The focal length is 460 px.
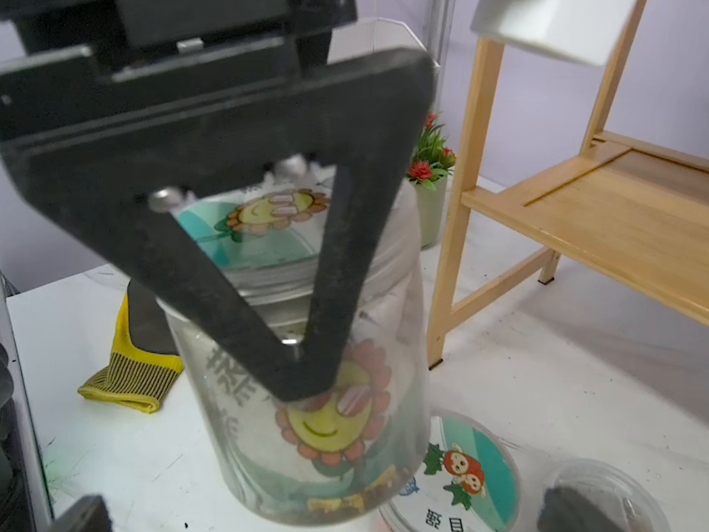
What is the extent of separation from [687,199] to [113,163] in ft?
1.404

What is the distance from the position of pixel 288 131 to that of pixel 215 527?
33.1 cm

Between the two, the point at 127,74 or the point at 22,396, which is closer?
the point at 127,74

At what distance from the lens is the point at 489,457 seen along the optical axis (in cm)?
28.3

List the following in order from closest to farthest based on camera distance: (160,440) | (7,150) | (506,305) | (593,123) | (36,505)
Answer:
(7,150) < (36,505) < (160,440) < (593,123) < (506,305)

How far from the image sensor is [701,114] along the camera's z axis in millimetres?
581

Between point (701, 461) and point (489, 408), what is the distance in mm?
165

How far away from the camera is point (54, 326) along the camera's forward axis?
46.5cm

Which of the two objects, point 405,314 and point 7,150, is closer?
point 7,150

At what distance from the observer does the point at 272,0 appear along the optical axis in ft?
0.227

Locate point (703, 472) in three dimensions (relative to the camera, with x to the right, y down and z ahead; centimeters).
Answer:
(27.5, 15.3, 38.7)

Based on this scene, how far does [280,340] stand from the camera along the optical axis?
10.7 centimetres

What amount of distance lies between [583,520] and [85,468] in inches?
14.89

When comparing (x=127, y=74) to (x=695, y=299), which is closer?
(x=127, y=74)

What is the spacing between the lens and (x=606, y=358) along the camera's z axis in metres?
0.479

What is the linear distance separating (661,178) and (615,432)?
205mm

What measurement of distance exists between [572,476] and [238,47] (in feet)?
1.071

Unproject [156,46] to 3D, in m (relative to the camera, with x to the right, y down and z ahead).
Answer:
(-0.032, -0.033, 0.070)

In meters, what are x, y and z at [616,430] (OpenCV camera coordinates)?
(0.223, 0.131, 0.413)

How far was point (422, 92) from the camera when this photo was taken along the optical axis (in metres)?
0.070

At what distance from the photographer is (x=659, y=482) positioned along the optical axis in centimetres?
37.7

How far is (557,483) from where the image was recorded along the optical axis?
30.1 cm

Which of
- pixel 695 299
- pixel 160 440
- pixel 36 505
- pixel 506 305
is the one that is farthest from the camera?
pixel 506 305
